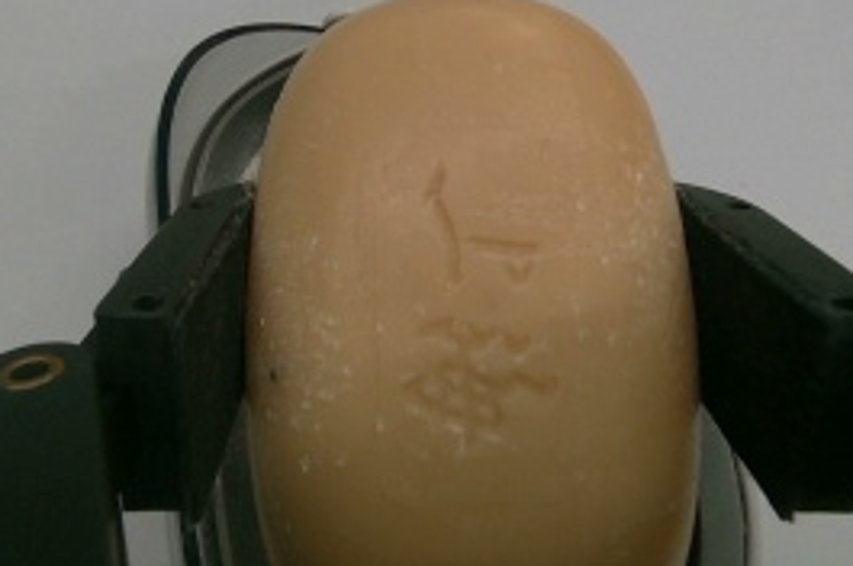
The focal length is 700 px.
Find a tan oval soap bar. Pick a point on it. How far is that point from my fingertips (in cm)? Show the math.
Where the fingertips would meet: at (446, 239), depth ≈ 11.4 cm
Tan oval soap bar: at (474, 390), depth ≈ 6.9 cm
Forward = object depth - fingertip depth = 6.9 - 11.4 = -4.5 cm
Right of the fingertips ≈ -0.1 cm
Down from the fingertips ≈ 1.2 cm
Distance = √(forward² + right² + down²) = √((-4.5)² + (-0.1)² + 1.2²) = 4.7 cm
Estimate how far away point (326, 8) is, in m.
0.203
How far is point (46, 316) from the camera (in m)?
0.161
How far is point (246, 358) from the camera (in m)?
0.082
